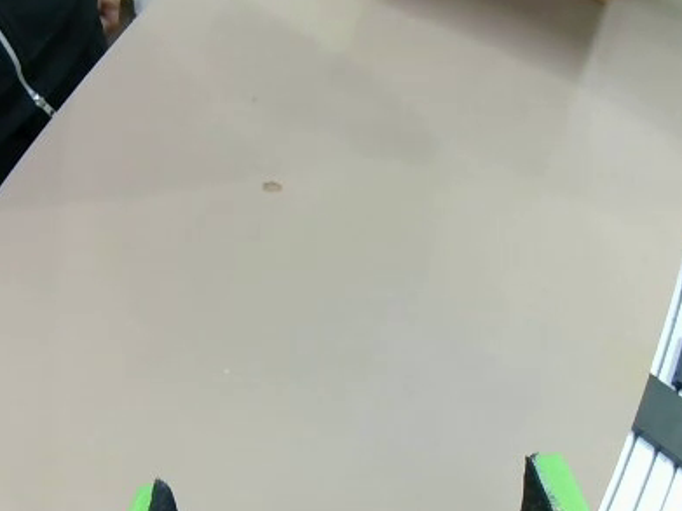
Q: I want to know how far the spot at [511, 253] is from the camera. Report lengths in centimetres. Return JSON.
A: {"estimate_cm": 51.7}
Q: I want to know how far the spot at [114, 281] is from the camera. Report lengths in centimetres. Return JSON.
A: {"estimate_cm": 50.5}
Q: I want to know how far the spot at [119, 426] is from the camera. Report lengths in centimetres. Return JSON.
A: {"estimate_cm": 45.7}
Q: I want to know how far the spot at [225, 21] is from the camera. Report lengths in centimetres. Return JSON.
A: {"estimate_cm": 62.0}
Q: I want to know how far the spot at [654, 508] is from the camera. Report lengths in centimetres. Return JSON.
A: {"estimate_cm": 56.4}
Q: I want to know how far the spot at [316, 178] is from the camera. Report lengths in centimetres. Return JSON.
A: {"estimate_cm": 54.4}
